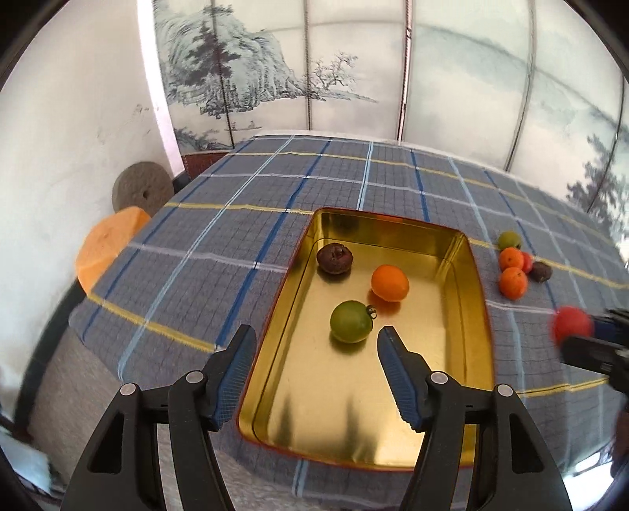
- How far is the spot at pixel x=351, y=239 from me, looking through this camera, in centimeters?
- 28 cm
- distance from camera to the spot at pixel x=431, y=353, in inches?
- 8 in
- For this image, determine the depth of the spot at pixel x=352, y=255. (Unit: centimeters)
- 28 cm
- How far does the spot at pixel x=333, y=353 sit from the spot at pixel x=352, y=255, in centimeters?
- 12 cm
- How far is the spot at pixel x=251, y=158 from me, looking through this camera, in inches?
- 19 in
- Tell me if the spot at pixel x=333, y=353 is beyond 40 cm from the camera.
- No
